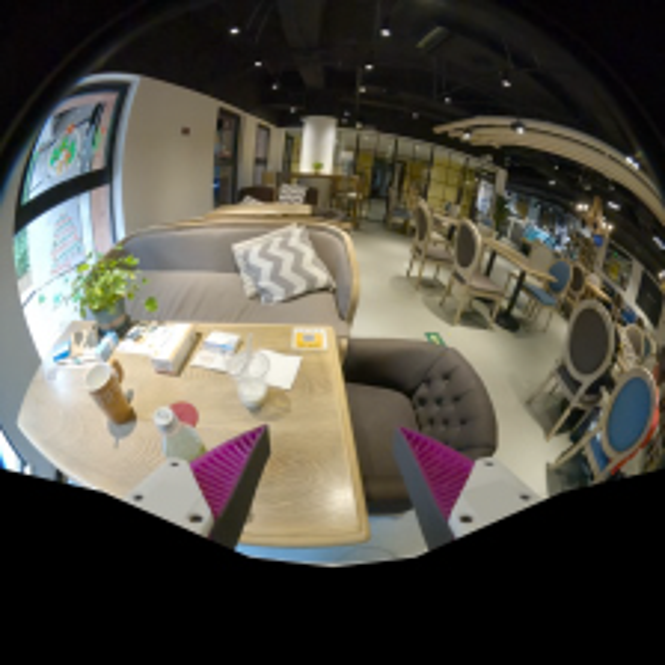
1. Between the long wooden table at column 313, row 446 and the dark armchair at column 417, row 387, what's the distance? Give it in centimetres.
About 57.1 centimetres
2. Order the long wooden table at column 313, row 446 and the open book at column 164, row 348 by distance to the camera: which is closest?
The long wooden table
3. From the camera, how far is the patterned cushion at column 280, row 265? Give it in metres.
About 1.330 metres
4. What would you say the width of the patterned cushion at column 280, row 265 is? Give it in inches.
About 18.1 inches
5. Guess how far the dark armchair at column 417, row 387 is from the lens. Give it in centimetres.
About 92.8 centimetres
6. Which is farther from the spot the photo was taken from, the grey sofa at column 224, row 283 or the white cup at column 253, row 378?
The grey sofa
